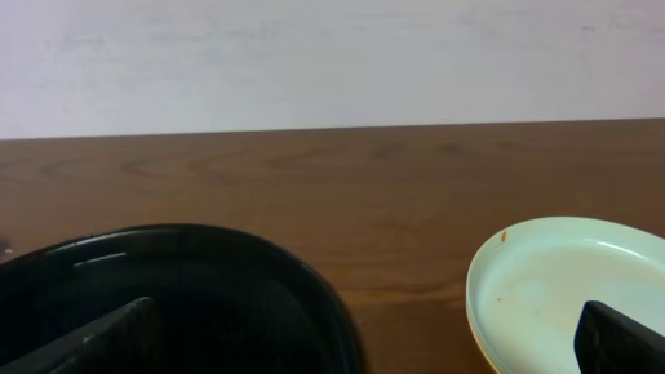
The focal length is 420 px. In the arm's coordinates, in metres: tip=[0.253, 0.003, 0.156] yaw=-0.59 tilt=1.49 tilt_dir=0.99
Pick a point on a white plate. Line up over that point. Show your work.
White plate: pixel (553, 263)
Where the gripper would land: below the picture
Error right in the picture ~ 0.136 m
Error up in the picture ~ 0.196 m
Picture right, in the arm's axes = (cos(yaw), sin(yaw)) = (cos(-0.59), sin(-0.59)) = (0.831, -0.556)
Picture up, in the arm's axes = (-sin(yaw), cos(yaw)) = (0.556, 0.831)
Move = error right * picture right + error up * picture up = 0.136 * (0.831, -0.556) + 0.196 * (0.556, 0.831) = (0.222, 0.087) m
Goal = tip + move = (0.253, 0.003) + (0.222, 0.087) = (0.475, 0.090) m
Length of the move = sqrt(0.222**2 + 0.087**2) = 0.238 m
Already lined up (within 0.02 m)? 0.238 >= 0.02, so no
